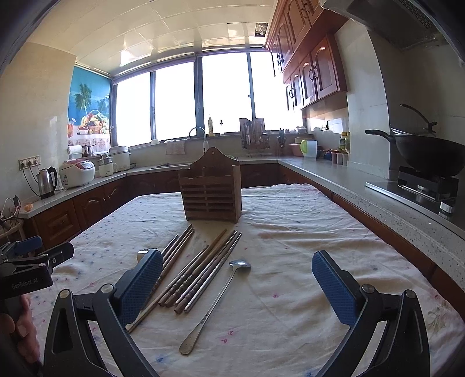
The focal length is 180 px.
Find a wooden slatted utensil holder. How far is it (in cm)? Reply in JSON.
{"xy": [211, 191], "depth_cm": 43.0}
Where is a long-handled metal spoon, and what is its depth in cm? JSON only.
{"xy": [216, 302], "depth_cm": 20.0}
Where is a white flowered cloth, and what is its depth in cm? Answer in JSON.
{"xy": [291, 241], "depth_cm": 32.9}
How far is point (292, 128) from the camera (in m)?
1.95
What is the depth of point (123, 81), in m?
1.83
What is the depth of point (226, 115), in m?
2.02
